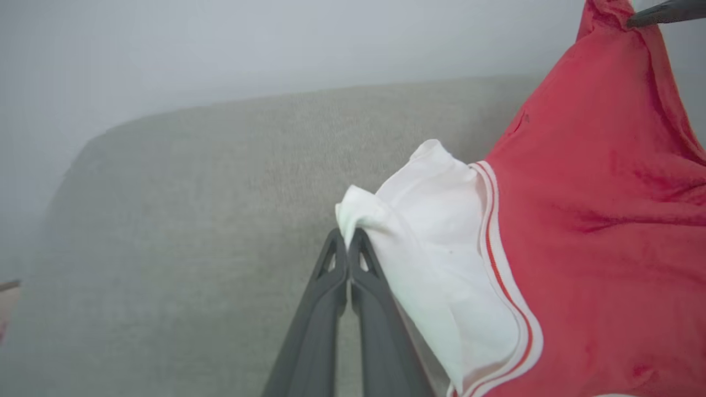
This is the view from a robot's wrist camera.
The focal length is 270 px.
Question: Which object lies further away from the lens, point (202,339) or point (281,125)?
A) point (281,125)
B) point (202,339)
Answer: A) point (281,125)

Question: Taking point (235,265) as the reference, how far behind it is point (363,177) in depth?
A) 0.042 meters
B) 0.027 meters
Answer: A) 0.042 meters

Question: Which has the larger depth value, point (317,133) or point (282,256)?
A) point (282,256)
B) point (317,133)
Answer: B) point (317,133)

Question: In this picture, how far from the camera is point (95,183)?
A) 0.278 meters
B) 0.198 meters
C) 0.141 meters
Answer: A) 0.278 meters

Question: Between point (95,183) and point (235,265), what's the distance?
A) 0.712 meters
B) 0.467 meters
C) 0.307 meters
D) 0.202 meters
Answer: D) 0.202 meters

Question: Please compute the straight-line distance between point (202,339) and point (363,177).
A) 0.181 meters
B) 0.084 meters
Answer: A) 0.181 meters

